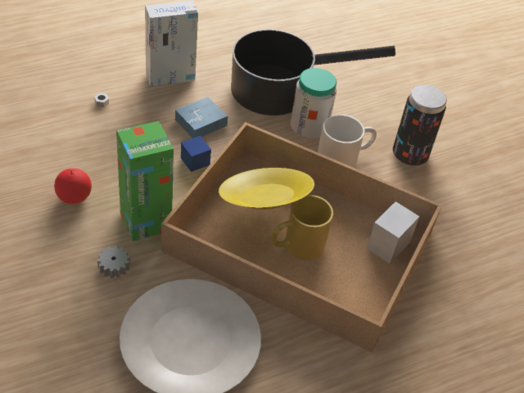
(1) To grasp the box seen at (201, 118), what opening width is needed in m?
Solution: Roughly 0.09 m.
(2) From the camera, how far is the nut seen at (101, 97) in m?
Solution: Roughly 1.67 m.
(3) What's the depth of the block seen at (196, 153) in this frame in m?
Solution: Roughly 1.54 m.
